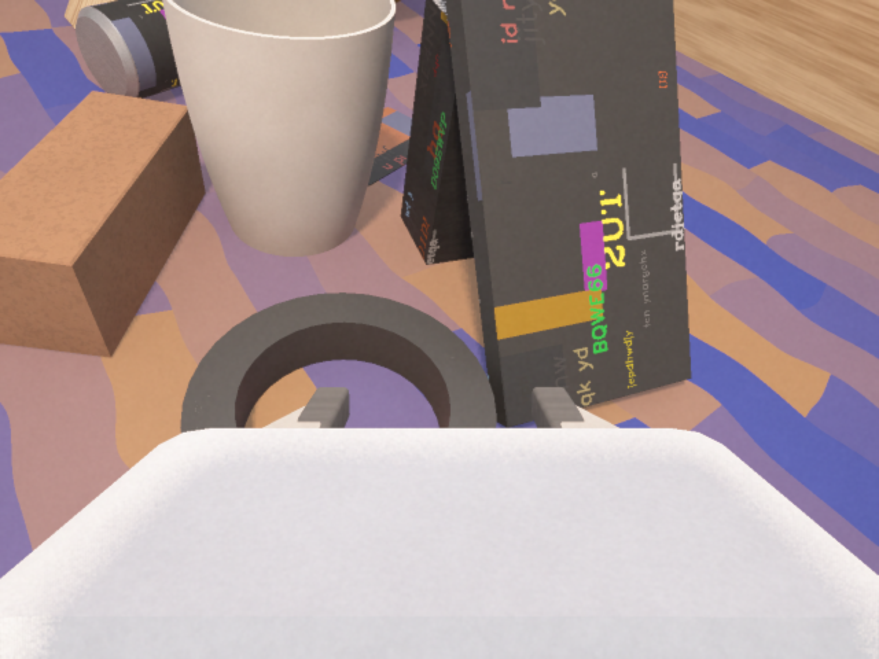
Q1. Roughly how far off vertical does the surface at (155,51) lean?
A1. 18 deg

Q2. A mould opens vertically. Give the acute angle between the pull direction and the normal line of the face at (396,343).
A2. 90 deg

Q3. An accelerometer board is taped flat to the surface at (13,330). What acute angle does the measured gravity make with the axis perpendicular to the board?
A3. 90 deg

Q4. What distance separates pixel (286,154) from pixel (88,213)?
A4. 77 mm

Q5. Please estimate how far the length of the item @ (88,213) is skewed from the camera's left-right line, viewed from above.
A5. 87 deg

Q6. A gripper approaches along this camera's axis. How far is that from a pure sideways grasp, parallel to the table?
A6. 47 deg

